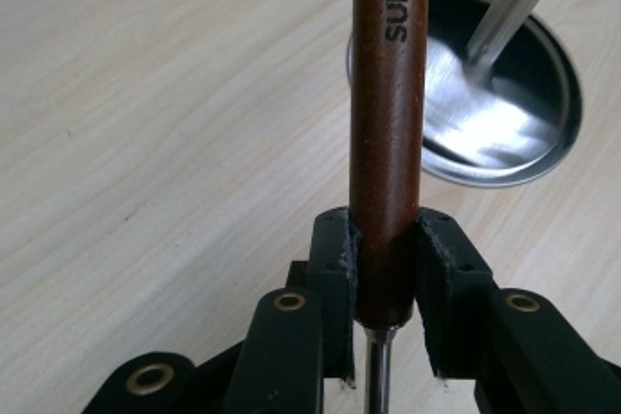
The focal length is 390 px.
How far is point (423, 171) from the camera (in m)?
0.214
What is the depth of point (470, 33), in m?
0.241
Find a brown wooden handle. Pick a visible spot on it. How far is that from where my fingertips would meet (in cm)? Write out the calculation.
Where the fingertips would meet: pixel (380, 242), depth ≈ 11.4 cm
Brown wooden handle: pixel (387, 20), depth ≈ 8.5 cm
Ahead = object depth - fingertip depth = 8.5 - 11.4 = -2.9 cm
Right of the fingertips ≈ -0.1 cm
Down from the fingertips ≈ -5.0 cm
Total distance = √(ahead² + right² + down²) = √((-2.9)² + (-0.1)² + (-5.0)²) = 5.8 cm
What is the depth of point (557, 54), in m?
0.251
